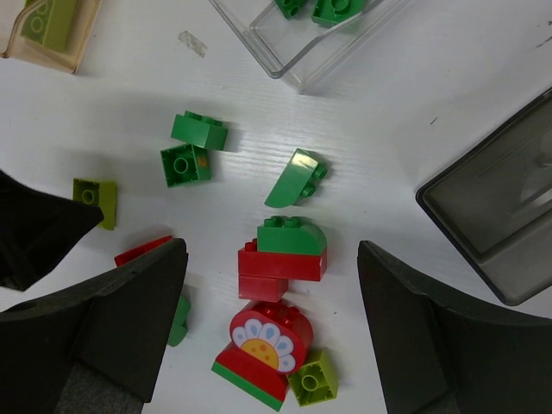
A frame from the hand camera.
Prompt: So in this shot, is the grey container at (x=500, y=216) right or left of the amber container at (x=26, y=47)?
Response: right

Prompt: Horizontal position check: is the grey container at (x=500, y=216) right or left of the flower-printed red lego at (x=263, y=345) in the image?
Response: right

